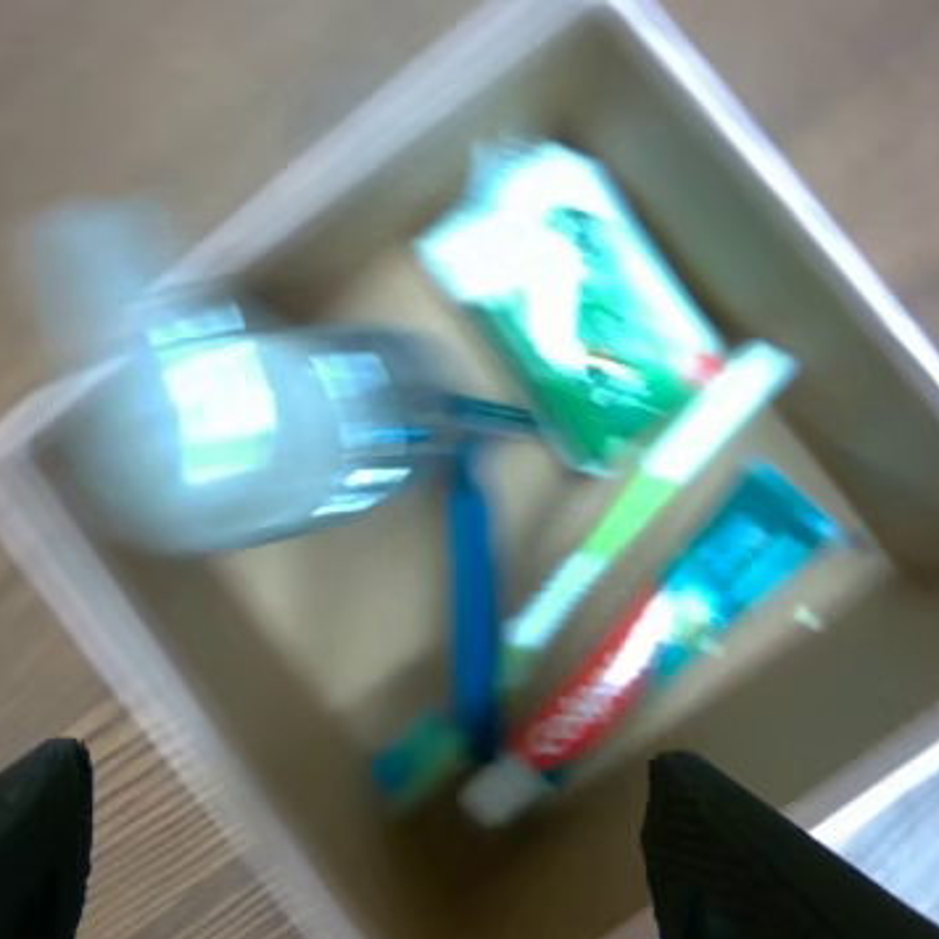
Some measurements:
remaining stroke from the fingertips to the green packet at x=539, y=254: 0.192 meters
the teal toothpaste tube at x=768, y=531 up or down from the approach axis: down
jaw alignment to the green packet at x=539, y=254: right: 0.050 meters; up: 0.019 meters
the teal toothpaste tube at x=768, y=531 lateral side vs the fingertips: right
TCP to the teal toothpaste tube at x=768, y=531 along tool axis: 0.168 meters
